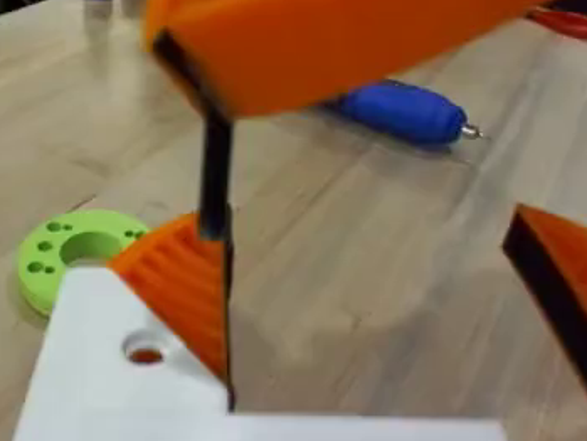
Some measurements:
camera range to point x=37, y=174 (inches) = 18.0
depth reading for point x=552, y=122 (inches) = 25.3
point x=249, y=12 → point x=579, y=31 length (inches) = 34.4
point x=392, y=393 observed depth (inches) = 14.0
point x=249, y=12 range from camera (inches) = 2.9
